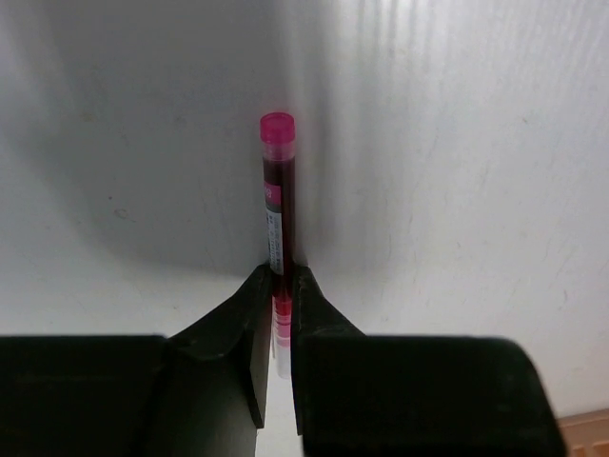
How far away does the surface at <181, 304> sit from the point where this was shot? Answer in a sentence. Answer: The camera sees the surface at <181, 304> at a depth of 161 millimetres.
what is distance between the surface at <431, 127> and the surface at <229, 104>
Answer in a sentence. Answer: The real-world distance between the surface at <431, 127> and the surface at <229, 104> is approximately 58 millimetres.
Is the surface at <39, 83> nearer than 50 millimetres to the camera or not? Answer: No
i need the depth for the surface at <171, 408>
Answer in a sentence. Answer: The distance between the lens and the surface at <171, 408> is 46 millimetres.
how far apart the surface at <39, 83> and the surface at <399, 147>
Answer in a sentence. Answer: The direct distance between the surface at <39, 83> and the surface at <399, 147> works out to 98 millimetres.
Tell me how far into the scene the surface at <229, 104> sits, measured from the camera. Answer in a sentence. Answer: From where the picture was taken, the surface at <229, 104> is about 100 millimetres away.
how far away is the surface at <399, 147> from the camera in this shot
Answer in a sentence. Answer: The range from the camera to the surface at <399, 147> is 112 millimetres.
How far does the surface at <25, 182> lie from the point of view of this shot? Answer in a sentence. Answer: Seen from the camera, the surface at <25, 182> lies at a depth of 113 millimetres.
